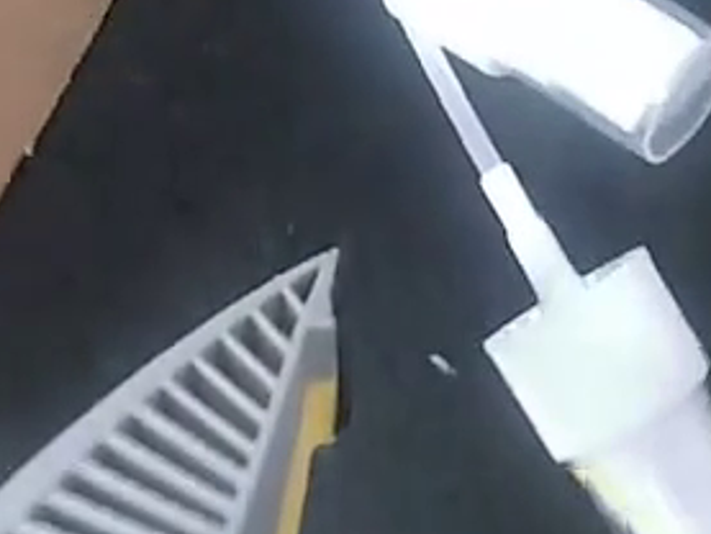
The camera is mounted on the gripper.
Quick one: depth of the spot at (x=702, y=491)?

15.1 cm.

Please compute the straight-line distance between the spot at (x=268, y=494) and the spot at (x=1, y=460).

9.7 cm.

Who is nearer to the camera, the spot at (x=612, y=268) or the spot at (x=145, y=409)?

The spot at (x=145, y=409).

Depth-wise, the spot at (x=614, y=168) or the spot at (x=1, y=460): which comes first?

The spot at (x=614, y=168).

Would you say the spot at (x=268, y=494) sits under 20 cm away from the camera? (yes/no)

Yes.

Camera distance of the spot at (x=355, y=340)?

17.4 cm.

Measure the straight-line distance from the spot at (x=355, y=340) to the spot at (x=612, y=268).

4.1 cm.

